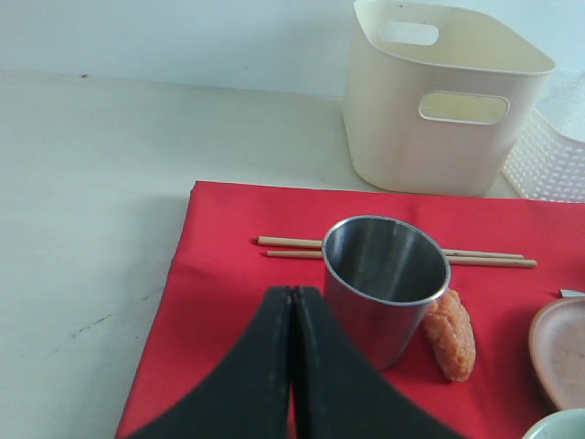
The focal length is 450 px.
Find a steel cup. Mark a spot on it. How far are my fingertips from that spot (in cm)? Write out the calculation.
Where the fingertips would meet: pixel (297, 319), depth ≈ 12.0 cm
Steel cup: pixel (385, 274), depth ≈ 31.8 cm
Forward = object depth - fingertip depth = 31.8 - 12.0 = 19.8 cm
Right of the fingertips ≈ 6.5 cm
Down from the fingertips ≈ 2.1 cm
Total distance = √(forward² + right² + down²) = √(19.8² + 6.5² + 2.1²) = 20.9 cm
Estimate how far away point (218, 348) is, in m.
0.292
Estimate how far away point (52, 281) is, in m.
0.339
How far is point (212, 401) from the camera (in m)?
0.067
